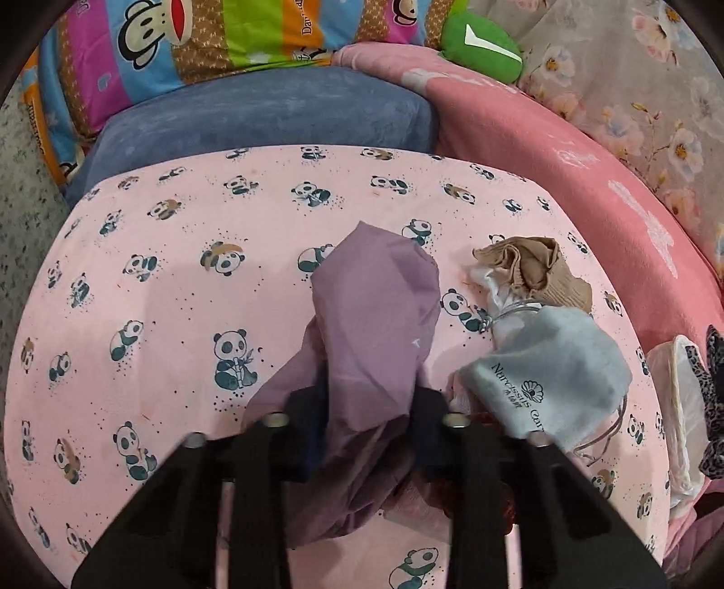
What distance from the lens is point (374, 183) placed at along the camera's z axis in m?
0.243

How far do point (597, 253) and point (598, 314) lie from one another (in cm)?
22.2

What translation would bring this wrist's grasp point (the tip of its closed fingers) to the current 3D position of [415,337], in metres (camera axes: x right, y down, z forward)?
(0.018, -0.020, -0.028)

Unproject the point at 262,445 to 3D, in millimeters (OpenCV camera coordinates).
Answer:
(-29, 41, 65)

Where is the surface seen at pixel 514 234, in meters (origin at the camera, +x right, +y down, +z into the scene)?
(0.143, -0.061, 0.242)

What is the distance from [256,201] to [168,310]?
114mm

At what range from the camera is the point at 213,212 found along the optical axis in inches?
7.82

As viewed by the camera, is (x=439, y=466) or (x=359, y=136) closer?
(x=439, y=466)

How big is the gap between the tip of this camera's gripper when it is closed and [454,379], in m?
0.056

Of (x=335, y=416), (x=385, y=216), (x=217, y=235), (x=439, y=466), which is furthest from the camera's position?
(x=385, y=216)

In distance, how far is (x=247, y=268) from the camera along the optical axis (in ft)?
0.566

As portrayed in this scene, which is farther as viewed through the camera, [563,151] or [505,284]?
[563,151]

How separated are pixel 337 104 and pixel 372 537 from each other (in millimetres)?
570

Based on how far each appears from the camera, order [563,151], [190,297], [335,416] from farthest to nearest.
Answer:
[563,151] → [190,297] → [335,416]

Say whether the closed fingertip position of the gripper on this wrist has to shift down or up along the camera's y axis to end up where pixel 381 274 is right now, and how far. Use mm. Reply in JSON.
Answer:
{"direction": "up", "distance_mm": 43}

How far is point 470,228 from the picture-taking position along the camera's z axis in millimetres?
231

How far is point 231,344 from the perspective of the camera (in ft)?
0.469

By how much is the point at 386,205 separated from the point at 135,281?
21.2cm

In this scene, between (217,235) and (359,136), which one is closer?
(217,235)

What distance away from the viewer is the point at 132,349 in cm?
12.7

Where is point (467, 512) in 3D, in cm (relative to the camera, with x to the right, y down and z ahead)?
(2.1, 4.6, 4.4)

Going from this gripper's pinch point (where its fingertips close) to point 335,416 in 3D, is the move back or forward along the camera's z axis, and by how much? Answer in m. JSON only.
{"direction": "back", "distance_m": 0.046}

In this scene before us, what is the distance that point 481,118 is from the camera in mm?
427

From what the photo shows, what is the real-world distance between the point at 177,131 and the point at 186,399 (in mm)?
381

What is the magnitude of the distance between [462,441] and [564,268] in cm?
15.3

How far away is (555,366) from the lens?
0.115m

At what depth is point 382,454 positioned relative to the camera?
91 mm
